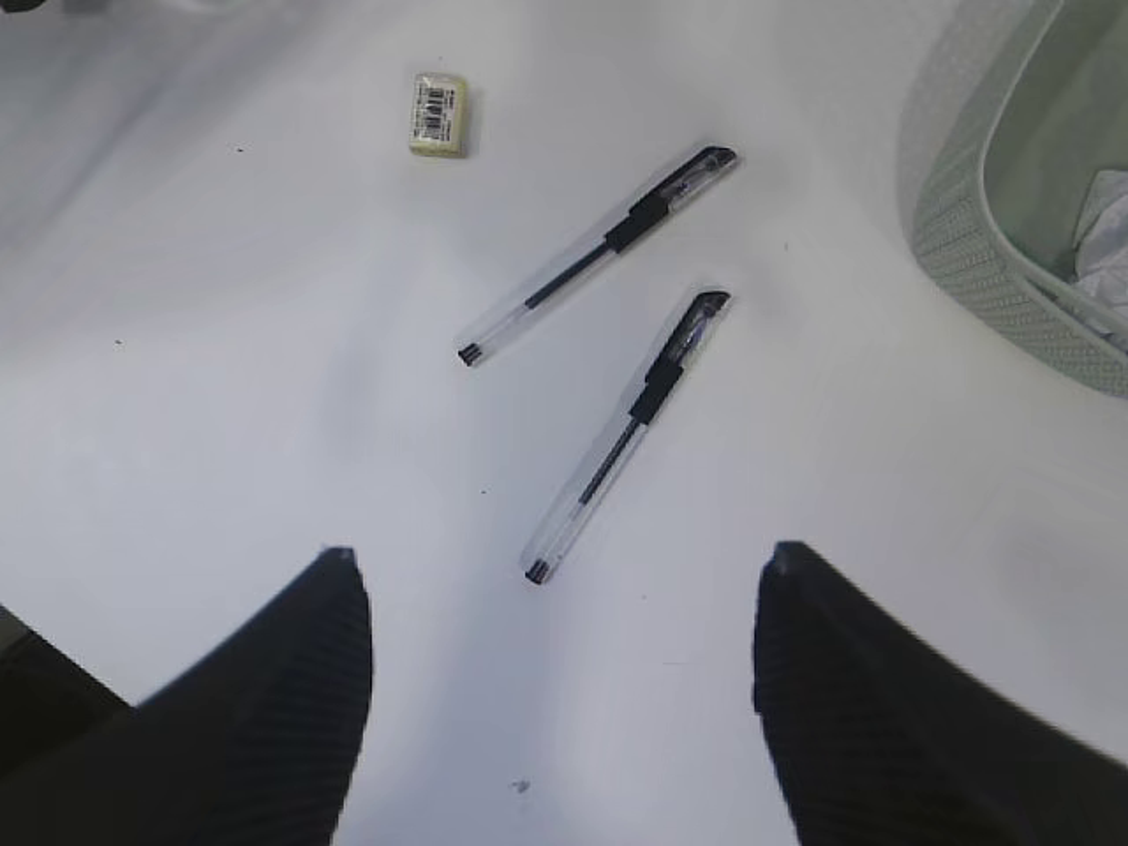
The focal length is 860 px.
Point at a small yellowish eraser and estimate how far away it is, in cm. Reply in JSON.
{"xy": [441, 104], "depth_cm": 37.9}
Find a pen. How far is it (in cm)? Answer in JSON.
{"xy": [573, 510], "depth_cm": 37.7}
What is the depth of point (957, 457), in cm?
38.1
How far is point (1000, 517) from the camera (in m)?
0.379
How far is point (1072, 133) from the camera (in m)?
0.388
